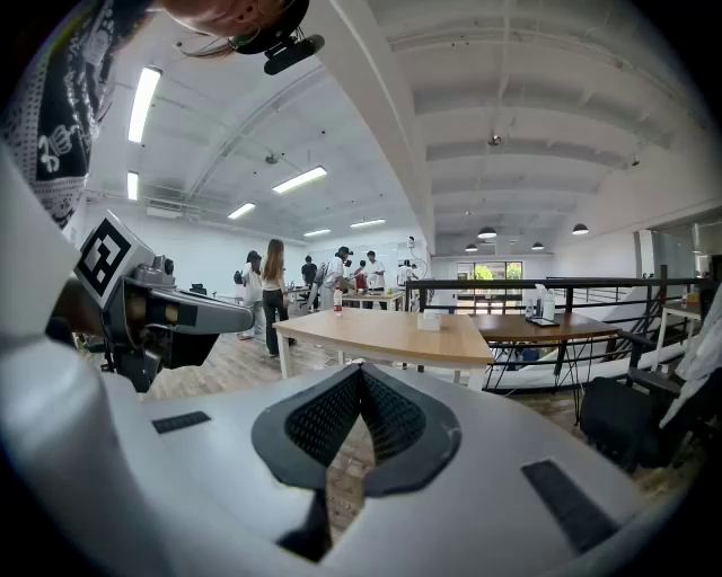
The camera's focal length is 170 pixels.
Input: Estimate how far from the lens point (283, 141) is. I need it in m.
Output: about 2.44m
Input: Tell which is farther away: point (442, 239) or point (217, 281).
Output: point (442, 239)
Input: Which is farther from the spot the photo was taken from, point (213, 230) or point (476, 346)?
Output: point (213, 230)
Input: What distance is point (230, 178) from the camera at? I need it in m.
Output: about 3.18m
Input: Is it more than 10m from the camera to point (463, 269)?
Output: no
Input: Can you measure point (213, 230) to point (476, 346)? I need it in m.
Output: about 6.47m
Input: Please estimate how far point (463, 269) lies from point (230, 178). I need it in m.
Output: about 7.78m
